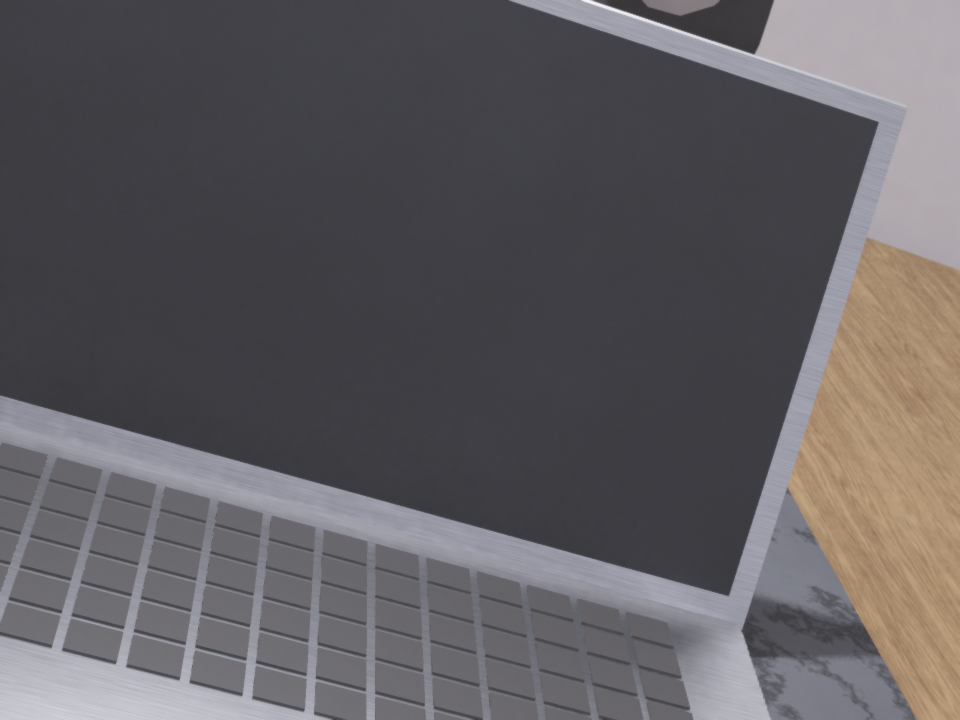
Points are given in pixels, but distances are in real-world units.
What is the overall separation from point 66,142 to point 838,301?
0.930ft

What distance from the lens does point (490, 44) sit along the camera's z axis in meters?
0.66

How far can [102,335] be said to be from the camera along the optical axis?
0.65m

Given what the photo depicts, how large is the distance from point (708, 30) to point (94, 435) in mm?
411

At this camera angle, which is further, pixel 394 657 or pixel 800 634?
pixel 800 634

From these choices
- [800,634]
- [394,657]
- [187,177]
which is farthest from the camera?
[800,634]

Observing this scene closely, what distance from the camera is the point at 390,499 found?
26.63 inches

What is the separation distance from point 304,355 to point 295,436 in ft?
0.10

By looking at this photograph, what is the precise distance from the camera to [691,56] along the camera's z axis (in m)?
0.68

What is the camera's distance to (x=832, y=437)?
10.217 ft

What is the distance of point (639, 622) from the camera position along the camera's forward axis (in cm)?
67.5

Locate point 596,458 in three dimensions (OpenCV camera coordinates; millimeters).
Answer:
(43, 36, 686)

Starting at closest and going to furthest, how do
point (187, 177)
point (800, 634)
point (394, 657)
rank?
point (394, 657), point (187, 177), point (800, 634)

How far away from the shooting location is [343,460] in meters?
0.67

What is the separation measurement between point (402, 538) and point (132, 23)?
20.4 centimetres

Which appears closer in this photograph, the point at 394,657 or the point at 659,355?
the point at 394,657

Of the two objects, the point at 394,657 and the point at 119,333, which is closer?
the point at 394,657

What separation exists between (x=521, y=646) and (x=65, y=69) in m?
0.25

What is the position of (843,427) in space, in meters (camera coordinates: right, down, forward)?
(0.614, 0.114, 3.174)

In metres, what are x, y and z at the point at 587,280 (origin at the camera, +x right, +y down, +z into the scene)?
(0.039, -0.029, 0.678)

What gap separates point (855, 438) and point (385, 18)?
258.8 cm

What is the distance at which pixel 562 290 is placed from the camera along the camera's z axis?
0.68m

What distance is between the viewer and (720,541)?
2.286 feet
